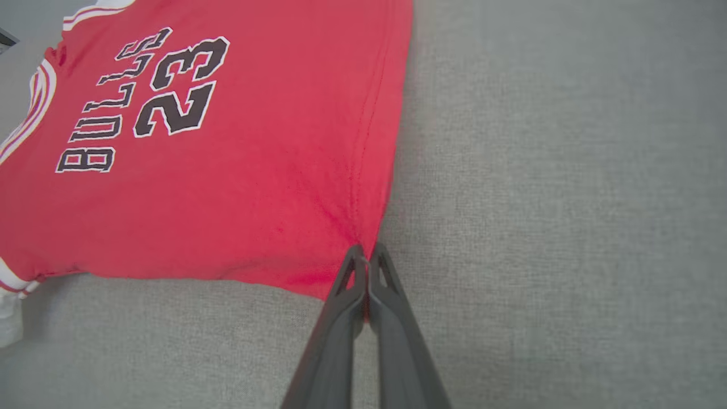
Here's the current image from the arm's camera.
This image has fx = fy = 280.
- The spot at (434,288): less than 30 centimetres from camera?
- yep
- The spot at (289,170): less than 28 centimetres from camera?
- yep
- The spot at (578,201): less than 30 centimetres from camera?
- yep
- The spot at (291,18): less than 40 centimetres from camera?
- yep
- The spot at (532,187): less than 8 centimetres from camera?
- nope
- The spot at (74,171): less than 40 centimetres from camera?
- yep
